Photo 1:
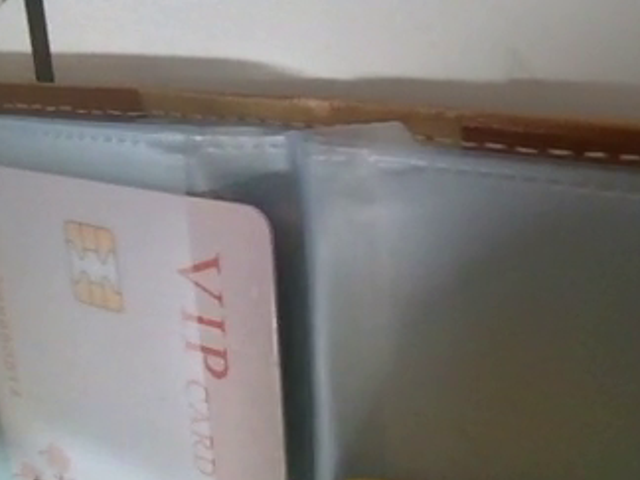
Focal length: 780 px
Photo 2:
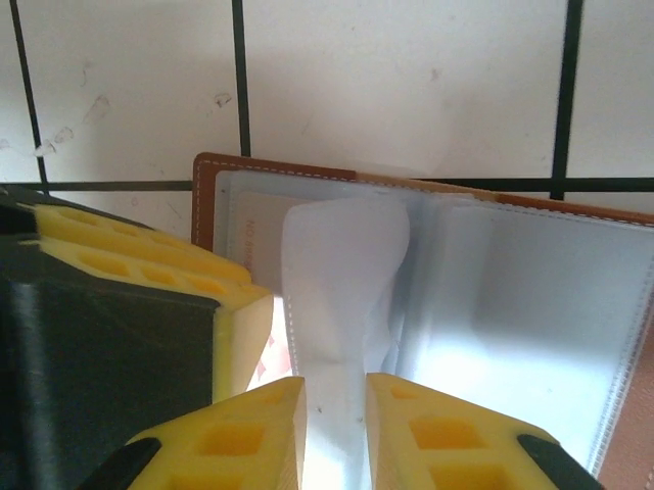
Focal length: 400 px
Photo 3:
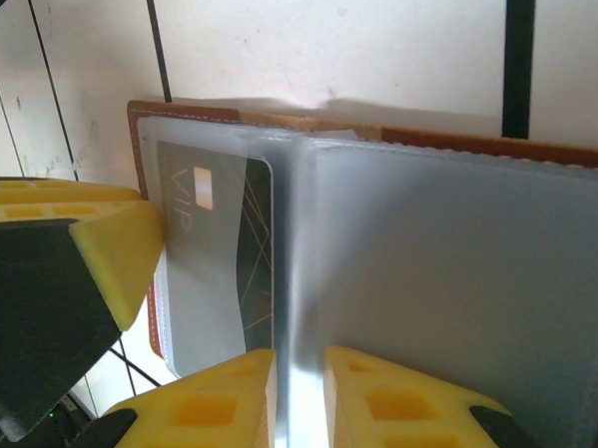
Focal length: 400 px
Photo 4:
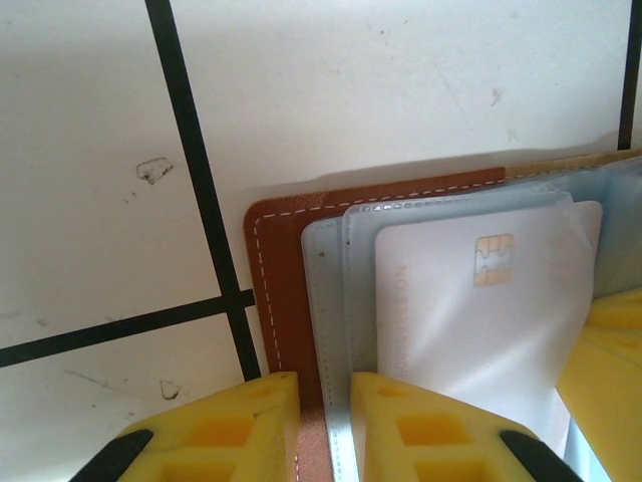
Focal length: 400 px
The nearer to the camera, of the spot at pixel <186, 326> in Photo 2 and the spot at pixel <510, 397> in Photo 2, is the spot at pixel <186, 326> in Photo 2.
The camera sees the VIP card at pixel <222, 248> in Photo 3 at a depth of 10.7 centimetres.
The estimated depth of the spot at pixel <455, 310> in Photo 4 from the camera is 8.7 centimetres.
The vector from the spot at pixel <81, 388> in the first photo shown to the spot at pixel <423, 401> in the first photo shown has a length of 5.0 centimetres.
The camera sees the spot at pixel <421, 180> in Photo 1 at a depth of 7.4 centimetres.
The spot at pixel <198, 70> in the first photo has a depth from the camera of 9.5 centimetres.
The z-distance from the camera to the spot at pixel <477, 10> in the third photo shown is 6.1 centimetres.
